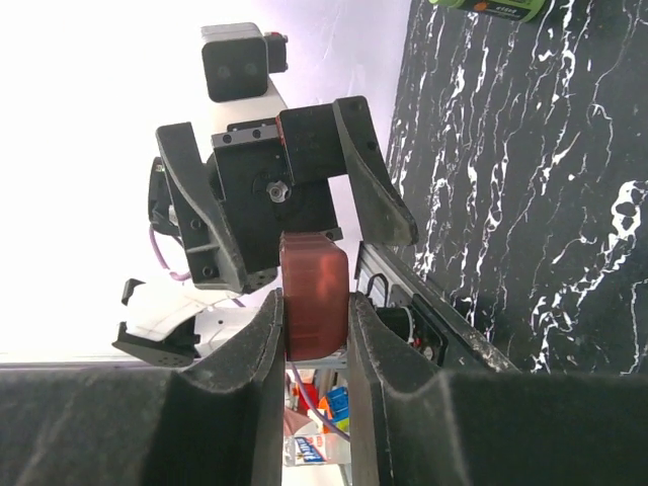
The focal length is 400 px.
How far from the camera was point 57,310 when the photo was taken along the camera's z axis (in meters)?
0.84

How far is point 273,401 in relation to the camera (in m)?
0.09

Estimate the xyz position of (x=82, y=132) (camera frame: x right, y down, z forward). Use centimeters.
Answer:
(-45.4, -21.5, 73.7)

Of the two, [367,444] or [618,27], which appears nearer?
[367,444]

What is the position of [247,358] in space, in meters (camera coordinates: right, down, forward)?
(-0.016, 0.024, 0.084)

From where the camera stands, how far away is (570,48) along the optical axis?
359mm

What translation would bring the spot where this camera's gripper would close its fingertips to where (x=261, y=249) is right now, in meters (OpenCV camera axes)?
(-0.039, -0.018, 0.108)

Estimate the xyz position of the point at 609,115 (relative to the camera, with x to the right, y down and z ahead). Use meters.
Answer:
(0.230, -0.106, 0.318)

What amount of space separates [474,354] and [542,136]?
10.27 inches

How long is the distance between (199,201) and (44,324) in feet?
2.79

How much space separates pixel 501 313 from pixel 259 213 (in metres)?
0.31

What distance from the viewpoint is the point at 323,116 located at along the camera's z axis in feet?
0.86

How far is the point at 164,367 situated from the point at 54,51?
1.916ft

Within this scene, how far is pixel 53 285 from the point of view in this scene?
0.82 m

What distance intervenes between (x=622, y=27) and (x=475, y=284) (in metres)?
0.28

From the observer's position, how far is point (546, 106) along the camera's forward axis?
0.38 meters

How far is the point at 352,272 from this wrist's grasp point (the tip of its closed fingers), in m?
0.80

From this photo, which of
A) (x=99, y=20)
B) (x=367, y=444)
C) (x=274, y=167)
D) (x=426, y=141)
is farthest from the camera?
(x=99, y=20)

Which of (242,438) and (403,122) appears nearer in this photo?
(242,438)

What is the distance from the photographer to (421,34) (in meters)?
0.67

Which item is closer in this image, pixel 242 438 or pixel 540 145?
pixel 242 438

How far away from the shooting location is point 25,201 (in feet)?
2.49

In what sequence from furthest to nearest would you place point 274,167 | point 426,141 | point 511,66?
point 426,141 > point 511,66 > point 274,167

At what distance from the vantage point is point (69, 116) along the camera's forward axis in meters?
0.72

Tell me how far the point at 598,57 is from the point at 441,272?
1.025 ft

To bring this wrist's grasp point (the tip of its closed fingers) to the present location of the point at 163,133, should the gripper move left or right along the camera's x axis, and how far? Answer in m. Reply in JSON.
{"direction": "left", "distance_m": 0.086}

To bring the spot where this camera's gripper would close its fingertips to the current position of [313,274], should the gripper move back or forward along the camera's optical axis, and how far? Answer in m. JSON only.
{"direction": "back", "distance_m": 0.019}
